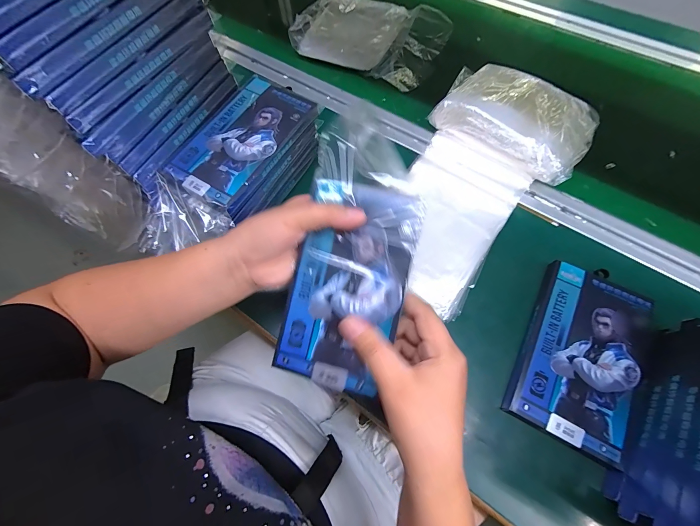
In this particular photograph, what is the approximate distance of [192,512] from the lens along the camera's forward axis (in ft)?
0.57

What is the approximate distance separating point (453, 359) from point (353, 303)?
0.274 ft

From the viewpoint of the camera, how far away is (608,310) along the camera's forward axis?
29.0cm

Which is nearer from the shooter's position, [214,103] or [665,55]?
[214,103]

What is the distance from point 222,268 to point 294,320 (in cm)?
7.3

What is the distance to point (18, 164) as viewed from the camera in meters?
0.26

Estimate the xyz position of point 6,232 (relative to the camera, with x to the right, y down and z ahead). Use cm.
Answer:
(-178.6, -15.9, 154.2)

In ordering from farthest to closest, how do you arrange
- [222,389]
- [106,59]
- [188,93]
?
1. [222,389]
2. [188,93]
3. [106,59]

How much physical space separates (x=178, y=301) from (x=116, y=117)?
17.2cm

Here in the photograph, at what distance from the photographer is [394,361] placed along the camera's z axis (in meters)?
0.21

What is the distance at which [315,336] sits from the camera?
24.4 cm

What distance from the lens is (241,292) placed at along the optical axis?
263mm

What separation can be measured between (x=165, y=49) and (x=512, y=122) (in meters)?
0.36

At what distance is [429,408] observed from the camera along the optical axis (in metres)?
0.19

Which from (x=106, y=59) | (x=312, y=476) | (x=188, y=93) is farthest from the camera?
(x=188, y=93)

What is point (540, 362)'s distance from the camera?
27.7cm

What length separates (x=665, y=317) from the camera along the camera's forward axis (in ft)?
0.98

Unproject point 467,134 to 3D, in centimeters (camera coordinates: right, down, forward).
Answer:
(14.6, -15.8, 36.7)

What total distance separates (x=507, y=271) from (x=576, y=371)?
11.1cm

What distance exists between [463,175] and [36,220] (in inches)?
86.75

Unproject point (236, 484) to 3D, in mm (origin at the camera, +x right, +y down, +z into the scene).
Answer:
(-72, 141, 189)

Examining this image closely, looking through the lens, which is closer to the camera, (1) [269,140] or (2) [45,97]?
(2) [45,97]

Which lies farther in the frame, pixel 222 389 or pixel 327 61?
pixel 327 61
